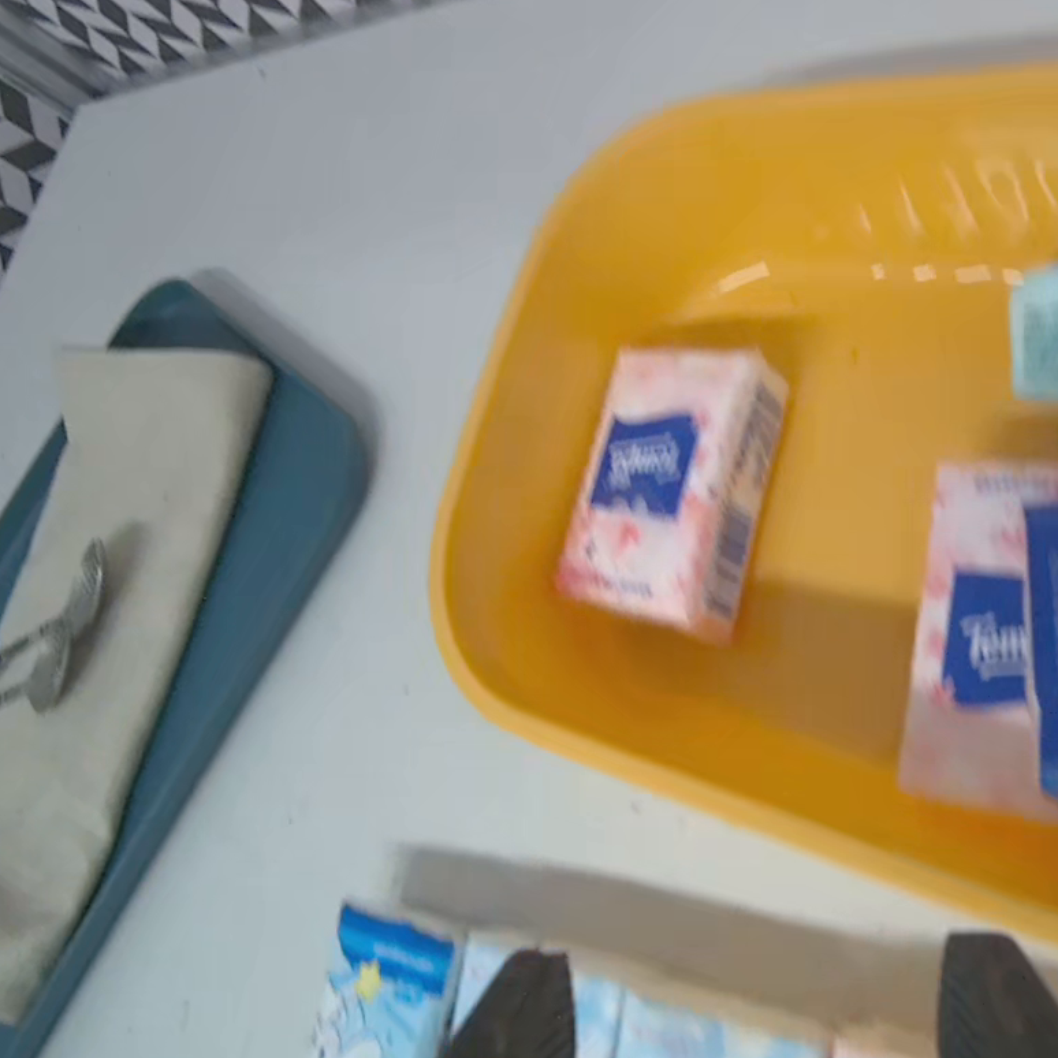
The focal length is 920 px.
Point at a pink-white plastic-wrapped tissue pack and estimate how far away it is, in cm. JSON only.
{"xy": [662, 533], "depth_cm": 24.3}
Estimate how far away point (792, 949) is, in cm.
22.8
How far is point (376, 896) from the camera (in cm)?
29.5
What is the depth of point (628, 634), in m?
0.268
